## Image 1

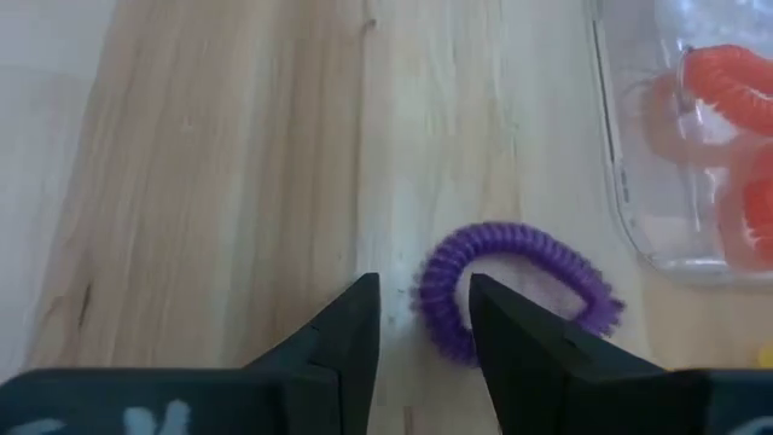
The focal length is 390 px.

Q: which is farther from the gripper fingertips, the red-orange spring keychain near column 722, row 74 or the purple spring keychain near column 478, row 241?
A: The red-orange spring keychain.
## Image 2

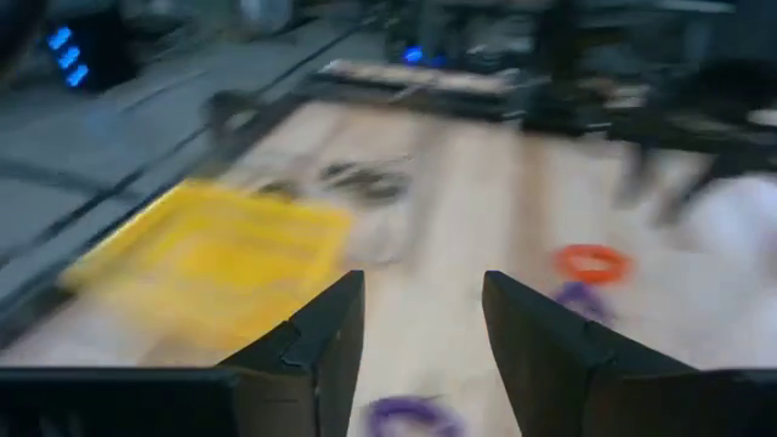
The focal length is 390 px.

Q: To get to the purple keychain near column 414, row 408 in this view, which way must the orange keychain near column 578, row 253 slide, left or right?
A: Left.
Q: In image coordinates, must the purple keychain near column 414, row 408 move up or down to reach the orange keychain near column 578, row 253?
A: Up.
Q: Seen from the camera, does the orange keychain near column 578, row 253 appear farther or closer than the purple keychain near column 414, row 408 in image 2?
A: Farther.
